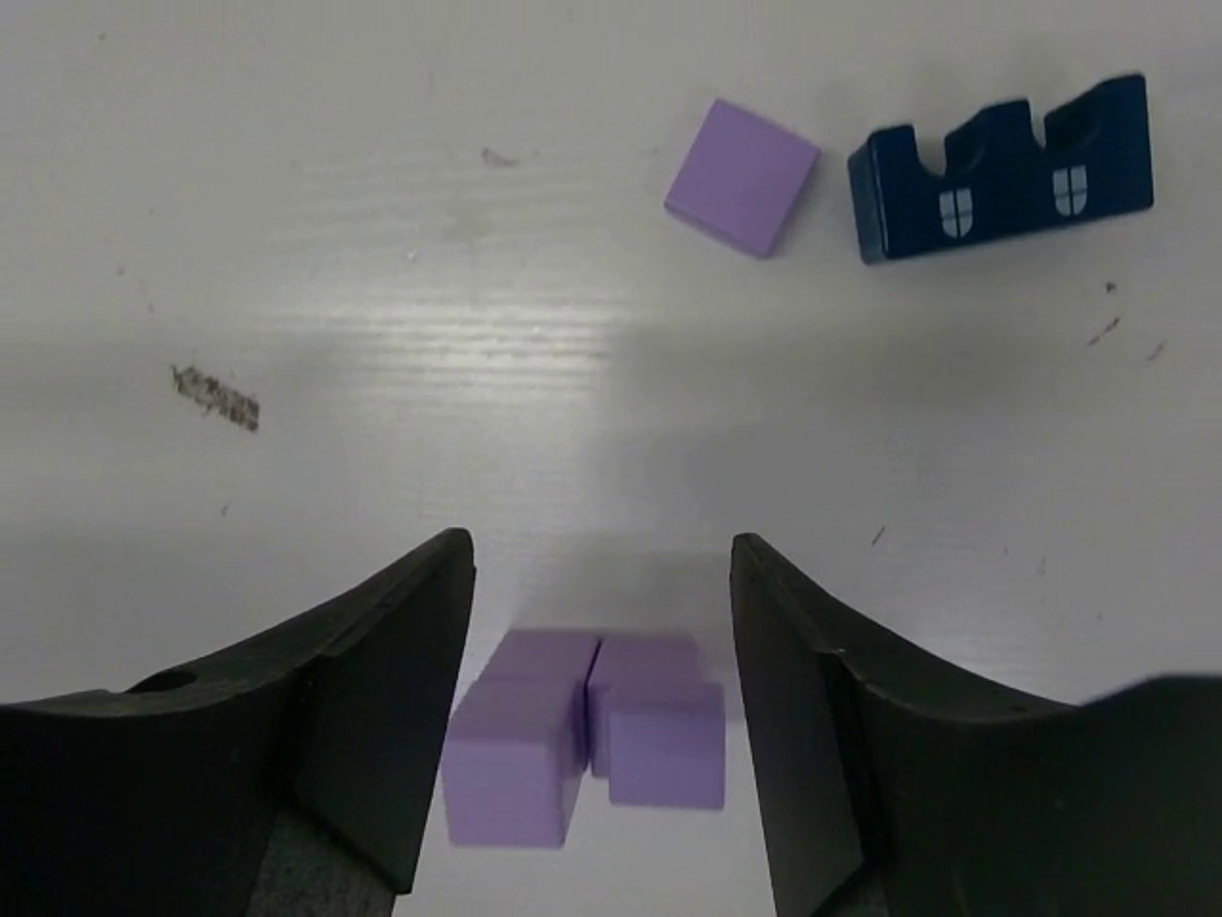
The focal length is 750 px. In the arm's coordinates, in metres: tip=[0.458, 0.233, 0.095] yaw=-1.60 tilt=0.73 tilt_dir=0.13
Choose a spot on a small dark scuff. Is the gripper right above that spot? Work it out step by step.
Small dark scuff: pixel (210, 392)
Spot straight below the gripper: (645, 480)
Offset right in the picture: about -0.136 m
Offset up in the picture: about 0.025 m
Picture right, in the arm's axes = (cos(yaw), sin(yaw)) = (cos(-1.60), sin(-1.60)) = (-0.029, -1.000)
Picture up, in the arm's axes = (-sin(yaw), cos(yaw)) = (1.000, -0.029)
Move = offset right * picture right + offset up * picture up = -0.136 * (-0.029, -1.000) + 0.025 * (1.000, -0.029) = (0.029, 0.135) m
Goal = tip + move = (0.458, 0.233) + (0.029, 0.135) = (0.487, 0.368) m
Length of the move = sqrt(0.029^2 + 0.135^2) = 0.138 m
Lined up (within 0.02 m)? 0.138 >= 0.02, so no
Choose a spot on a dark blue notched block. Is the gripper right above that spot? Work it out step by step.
Dark blue notched block: pixel (1007, 186)
Spot straight below the gripper: (645, 480)
Offset right in the picture: about 0.086 m
Offset up in the picture: about 0.076 m
Picture right, in the arm's axes = (cos(yaw), sin(yaw)) = (cos(-1.60), sin(-1.60)) = (-0.029, -1.000)
Picture up, in the arm's axes = (-sin(yaw), cos(yaw)) = (1.000, -0.029)
Move = offset right * picture right + offset up * picture up = 0.086 * (-0.029, -1.000) + 0.076 * (1.000, -0.029) = (0.074, -0.088) m
Goal = tip + move = (0.458, 0.233) + (0.074, -0.088) = (0.532, 0.145) m
Length of the move = sqrt(0.074^2 + (-0.088)^2) = 0.115 m
Lined up (within 0.02 m)? 0.115 >= 0.02, so no
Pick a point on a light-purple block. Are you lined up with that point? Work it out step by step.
Light-purple block: pixel (745, 172)
Spot straight below the gripper: (645, 480)
Offset right in the picture: about 0.028 m
Offset up in the picture: about 0.083 m
Picture right, in the arm's axes = (cos(yaw), sin(yaw)) = (cos(-1.60), sin(-1.60)) = (-0.029, -1.000)
Picture up, in the arm's axes = (-sin(yaw), cos(yaw)) = (1.000, -0.029)
Move = offset right * picture right + offset up * picture up = 0.028 * (-0.029, -1.000) + 0.083 * (1.000, -0.029) = (0.082, -0.030) m
Goal = tip + move = (0.458, 0.233) + (0.082, -0.030) = (0.540, 0.203) m
Length of the move = sqrt(0.082^2 + (-0.030)^2) = 0.087 m
Lined up (within 0.02 m)? 0.087 >= 0.02, so no
